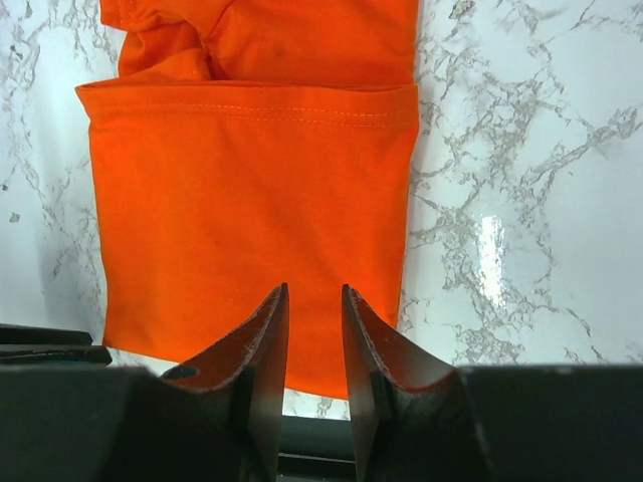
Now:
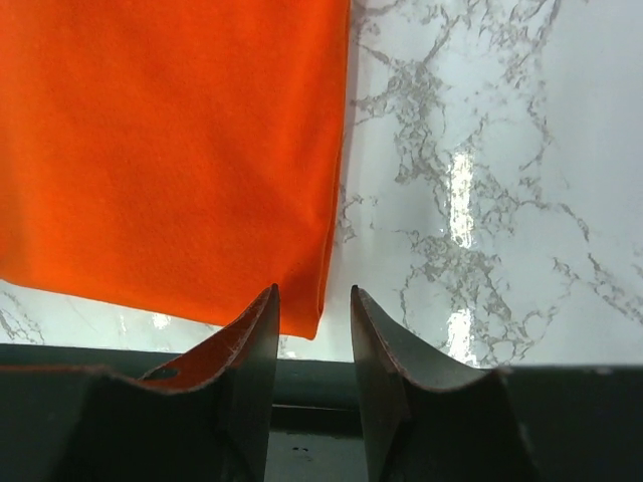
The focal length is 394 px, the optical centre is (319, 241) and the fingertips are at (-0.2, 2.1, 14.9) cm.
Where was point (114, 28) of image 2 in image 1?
[250, 186]
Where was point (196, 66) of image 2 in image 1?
[303, 210]
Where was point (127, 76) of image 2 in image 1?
[257, 216]
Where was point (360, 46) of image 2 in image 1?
[416, 196]
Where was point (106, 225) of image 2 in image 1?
[232, 316]
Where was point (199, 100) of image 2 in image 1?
[303, 232]
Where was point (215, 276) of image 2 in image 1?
[309, 355]
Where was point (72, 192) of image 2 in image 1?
[211, 293]
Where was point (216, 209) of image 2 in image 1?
[312, 306]
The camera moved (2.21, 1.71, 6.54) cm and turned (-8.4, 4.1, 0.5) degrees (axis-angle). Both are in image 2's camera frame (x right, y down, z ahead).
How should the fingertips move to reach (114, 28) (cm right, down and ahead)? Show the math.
Same point in image 1: (250, 186)
Lens distortion: small
Corrected for the turn = (250, 186) rotated by (8.4, -4.1, -0.5) degrees = (217, 125)
Shift in x = 217 - 114 = 103 px
Pixels from centre = 217 - 319 = -102 px
Depth = (focal length * move right - pixels from centre * move ahead) / shift = (394 * 2.21 - (-102) * 6.54) / 103 = (870.74 - (-667.08)) / 103 = 1537.82 / 103 = 14.9 cm
Right of the camera = (x - centre x) * depth / focal length = (114 - 319) * 14.9 / 394 = -7.8 cm
Down from the camera = (y - centre y) * depth / focal length = (28 - 241) * 14.9 / 394 = -8.1 cm
Offset = (right, down, depth) - fingertips = (-7.8, -8.1, 14.9) - (-0.2, 2.1, 14.9) = (-7.6, -10.2, 0.0) cm
Between the fingers? no
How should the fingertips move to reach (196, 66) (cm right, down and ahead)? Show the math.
Same point in image 1: (303, 210)
Lens distortion: small
Corrected for the turn = (303, 210) rotated by (8.4, -4.1, -0.5) degrees = (273, 151)
Shift in y = 151 - 66 = 85 px
Pixels from centre = 151 - 241 = -90 px
Depth = (focal length * move down - pixels from centre * move ahead) / shift = (394 * 1.71 - (-90) * 6.54) / 85 = (673.74 - (-588.6)) / 85 = 1262.34 / 85 = 14.9 cm
Right of the camera = (x - centre x) * depth / focal length = (196 - 319) * 14.9 / 394 = -4.7 cm
Down from the camera = (y - centre y) * depth / focal length = (66 - 241) * 14.9 / 394 = -6.6 cm
Offset = (right, down, depth) - fingertips = (-4.7, -6.6, 14.9) - (-0.2, 2.1, 14.9) = (-4.5, -8.7, 0.0) cm
Between the fingers? no
